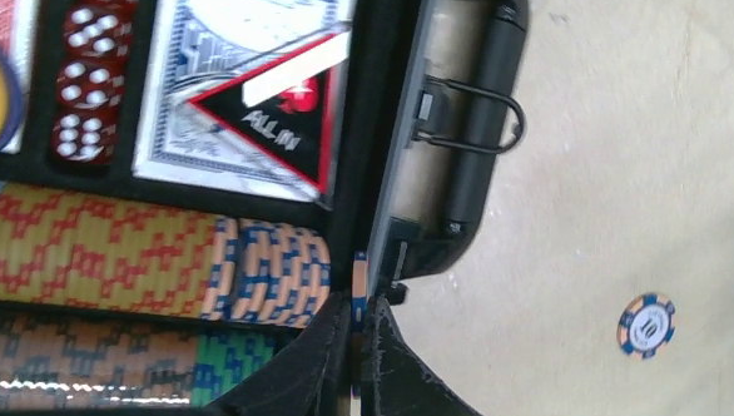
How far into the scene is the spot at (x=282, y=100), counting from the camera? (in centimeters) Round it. 20 cm.
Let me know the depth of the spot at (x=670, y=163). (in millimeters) 289 mm.
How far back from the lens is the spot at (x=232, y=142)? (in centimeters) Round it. 20 cm.
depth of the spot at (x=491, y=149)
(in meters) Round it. 0.23 m.
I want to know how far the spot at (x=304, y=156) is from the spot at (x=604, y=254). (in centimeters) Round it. 18 cm.
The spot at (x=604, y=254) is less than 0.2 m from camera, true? No.
